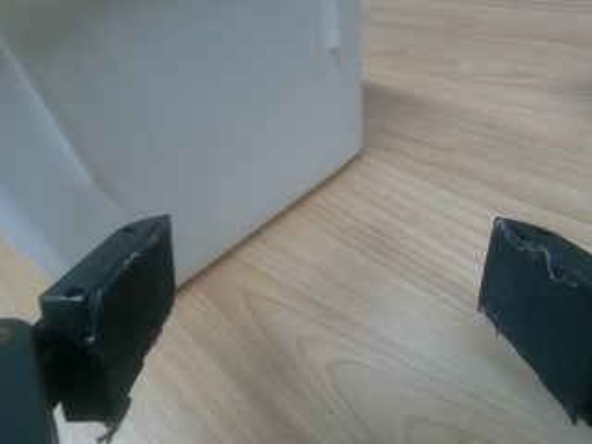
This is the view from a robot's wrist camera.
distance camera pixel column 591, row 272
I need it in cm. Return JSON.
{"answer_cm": 7.0}
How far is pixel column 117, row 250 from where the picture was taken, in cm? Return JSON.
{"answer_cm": 7.9}
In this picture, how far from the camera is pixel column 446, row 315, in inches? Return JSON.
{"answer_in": 5.7}
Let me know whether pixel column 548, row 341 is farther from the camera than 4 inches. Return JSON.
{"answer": false}
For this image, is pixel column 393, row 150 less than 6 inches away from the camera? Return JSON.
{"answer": false}
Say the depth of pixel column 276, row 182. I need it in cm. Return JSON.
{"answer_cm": 17.8}
